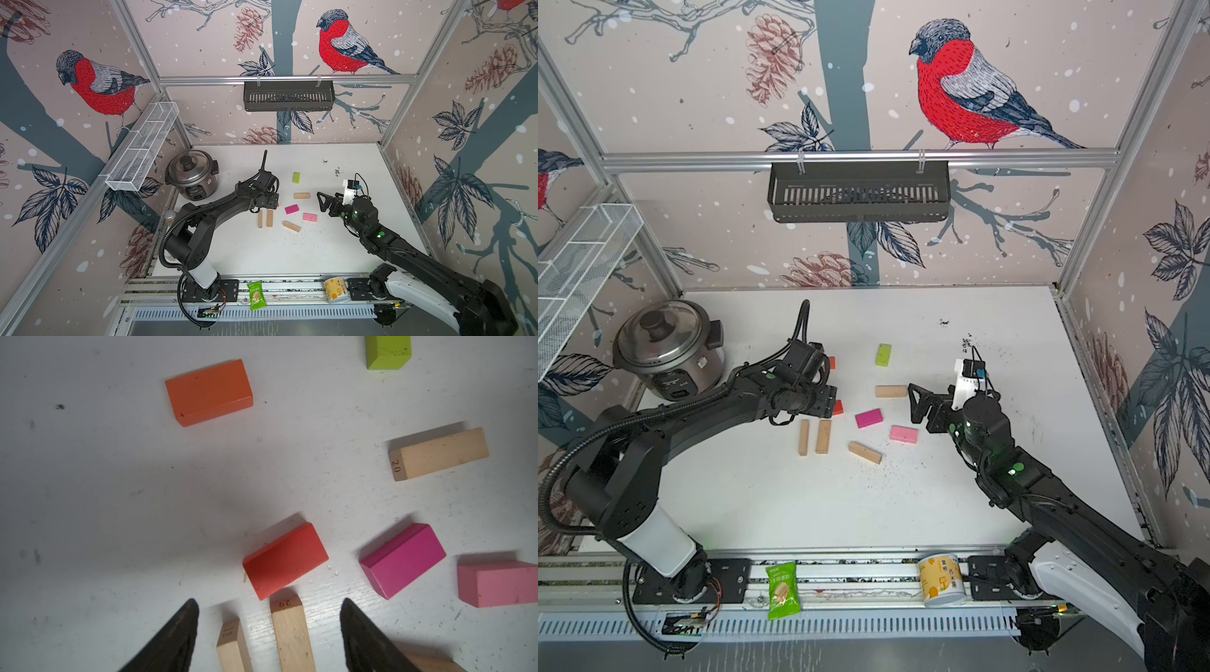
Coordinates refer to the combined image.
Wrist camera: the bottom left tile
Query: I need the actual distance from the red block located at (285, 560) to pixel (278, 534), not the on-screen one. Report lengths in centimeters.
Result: 2.2cm
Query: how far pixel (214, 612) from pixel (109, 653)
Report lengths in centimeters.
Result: 8.4cm
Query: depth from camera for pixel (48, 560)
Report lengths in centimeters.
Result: 14.5cm
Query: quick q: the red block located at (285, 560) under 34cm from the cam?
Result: yes
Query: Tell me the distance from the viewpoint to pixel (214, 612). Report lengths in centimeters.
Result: 15.2cm
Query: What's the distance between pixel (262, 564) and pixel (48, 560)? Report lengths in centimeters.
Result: 16.6cm
